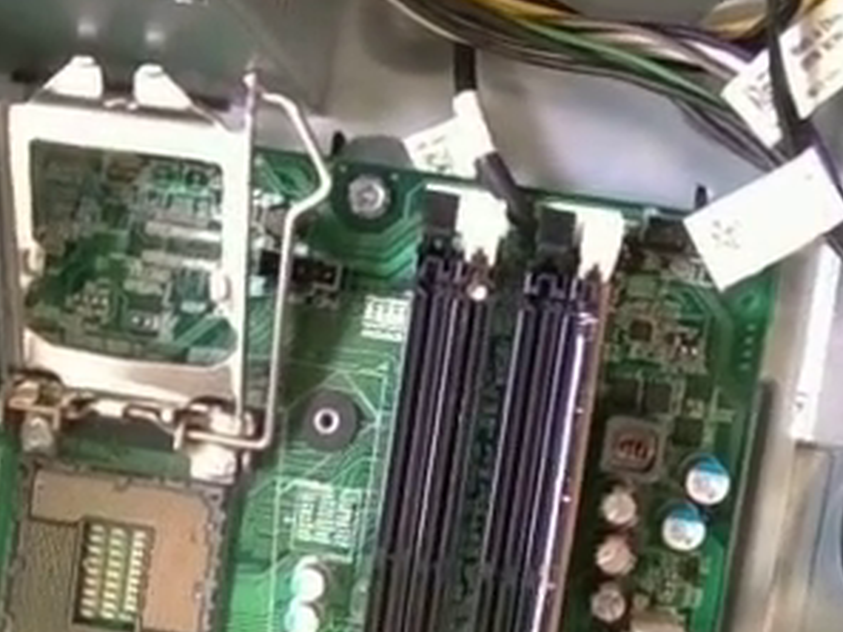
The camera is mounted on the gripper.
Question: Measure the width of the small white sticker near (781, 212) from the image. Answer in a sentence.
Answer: Side to side, the width of the small white sticker near (781, 212) is about 1.3 centimeters.

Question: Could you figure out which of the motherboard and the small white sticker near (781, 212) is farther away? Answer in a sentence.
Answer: In terms of distance to the camera, between the motherboard and the small white sticker near (781, 212) the larger belongs to the motherboard.

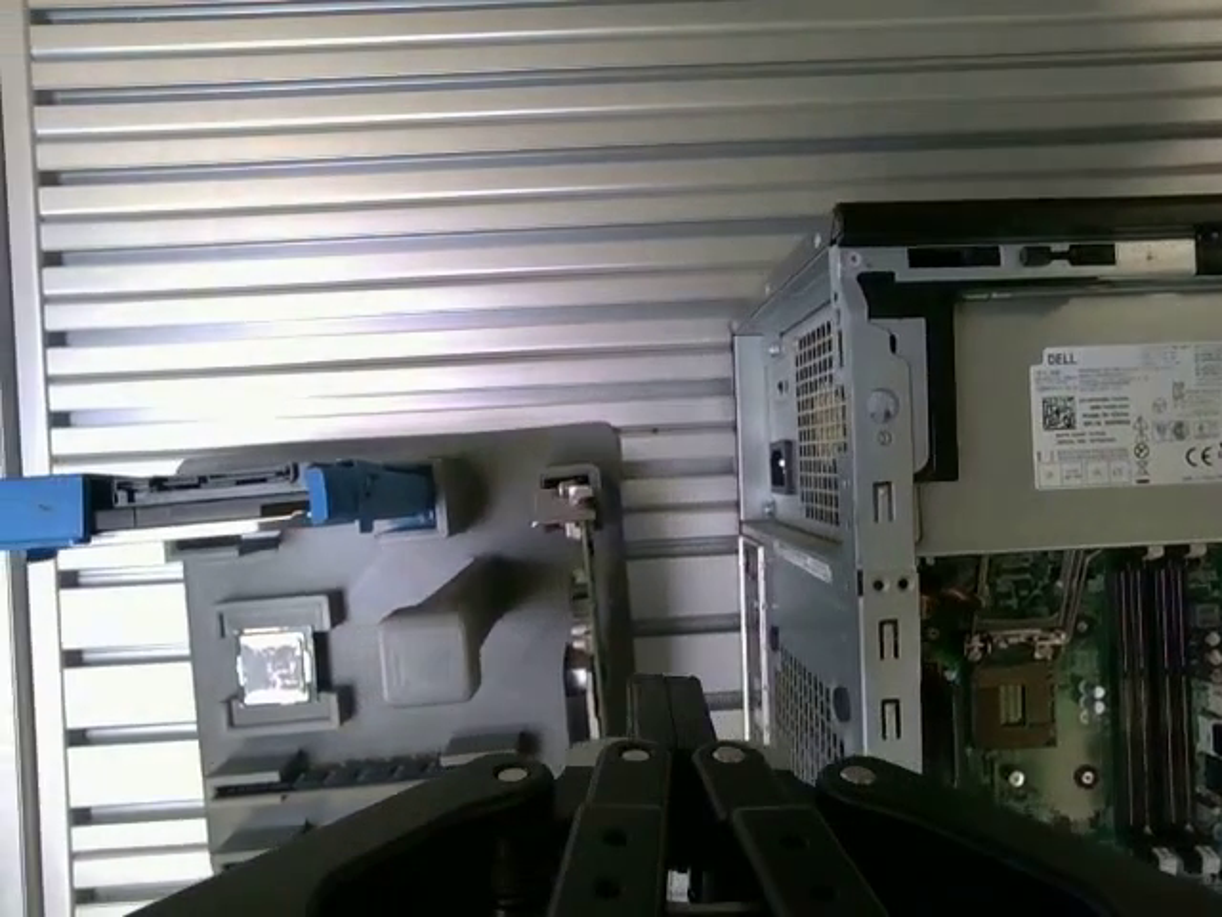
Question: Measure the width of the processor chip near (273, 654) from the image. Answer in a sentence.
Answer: Side to side, the width of the processor chip near (273, 654) is about 3.6 centimeters.

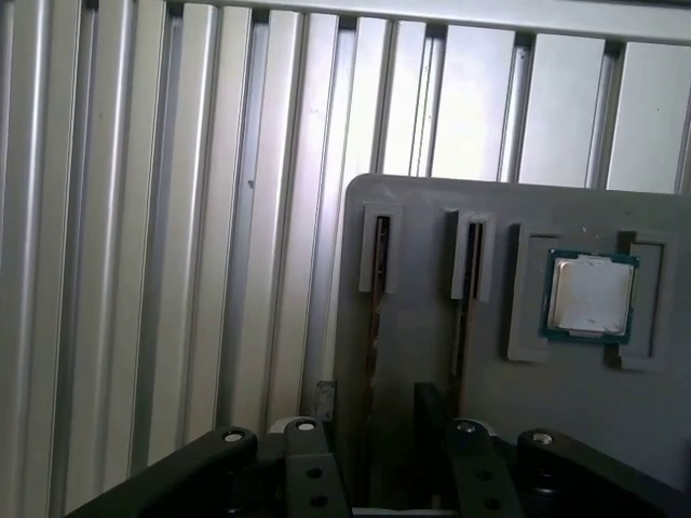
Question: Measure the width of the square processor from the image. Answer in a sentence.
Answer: Side to side, the width of the square processor is about 3.5 centimeters.

